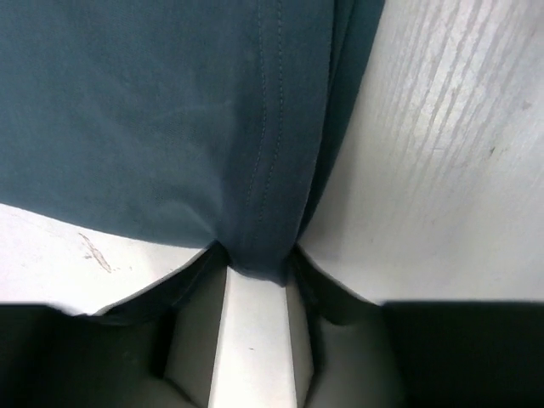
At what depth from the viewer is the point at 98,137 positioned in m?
0.135

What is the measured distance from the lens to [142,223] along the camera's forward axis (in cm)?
15.7

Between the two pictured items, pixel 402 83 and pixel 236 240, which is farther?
pixel 236 240

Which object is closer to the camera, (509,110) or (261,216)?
(509,110)

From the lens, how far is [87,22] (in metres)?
0.109

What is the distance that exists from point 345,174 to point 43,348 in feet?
0.350

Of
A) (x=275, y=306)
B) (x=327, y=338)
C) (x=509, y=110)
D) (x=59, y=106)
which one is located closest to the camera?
(x=327, y=338)

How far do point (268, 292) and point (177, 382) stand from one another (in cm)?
10.2

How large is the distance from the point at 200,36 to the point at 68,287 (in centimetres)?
18.4

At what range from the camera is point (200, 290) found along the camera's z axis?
90 millimetres

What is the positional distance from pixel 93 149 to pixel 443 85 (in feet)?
0.435

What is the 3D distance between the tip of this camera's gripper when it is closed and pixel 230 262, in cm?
1.4

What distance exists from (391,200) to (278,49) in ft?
0.218

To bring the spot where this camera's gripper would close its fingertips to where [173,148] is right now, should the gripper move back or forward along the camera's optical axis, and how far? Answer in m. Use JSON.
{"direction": "back", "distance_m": 0.019}

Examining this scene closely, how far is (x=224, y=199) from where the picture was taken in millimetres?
138

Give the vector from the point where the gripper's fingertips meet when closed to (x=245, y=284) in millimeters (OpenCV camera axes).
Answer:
(-6, 21, 20)

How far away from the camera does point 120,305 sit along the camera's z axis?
3.00 inches

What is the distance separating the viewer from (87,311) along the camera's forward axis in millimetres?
223

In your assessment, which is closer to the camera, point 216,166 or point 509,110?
point 509,110

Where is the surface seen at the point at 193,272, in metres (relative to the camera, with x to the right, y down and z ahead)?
(-0.023, 0.019, 0.102)

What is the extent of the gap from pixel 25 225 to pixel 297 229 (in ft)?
0.516

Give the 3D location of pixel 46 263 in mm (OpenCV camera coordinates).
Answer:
(-137, 34, 203)

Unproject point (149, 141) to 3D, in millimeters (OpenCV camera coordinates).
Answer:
(-47, -27, 132)

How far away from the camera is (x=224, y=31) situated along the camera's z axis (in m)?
0.103

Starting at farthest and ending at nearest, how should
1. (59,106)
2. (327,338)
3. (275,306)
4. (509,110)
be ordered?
(275,306)
(59,106)
(509,110)
(327,338)

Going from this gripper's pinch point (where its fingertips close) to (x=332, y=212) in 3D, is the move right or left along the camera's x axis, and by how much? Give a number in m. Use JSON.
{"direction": "right", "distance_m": 0.031}

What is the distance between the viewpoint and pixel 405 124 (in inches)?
4.24
